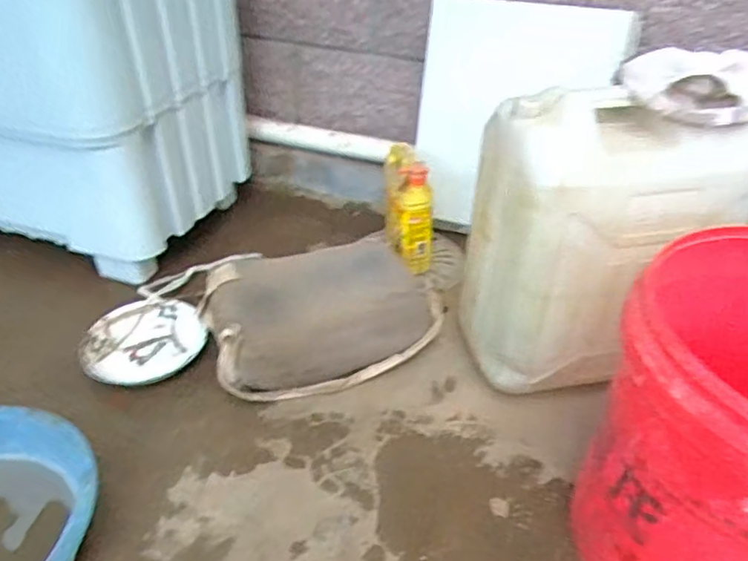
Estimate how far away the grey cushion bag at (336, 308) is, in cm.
94.3
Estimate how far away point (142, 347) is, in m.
0.93
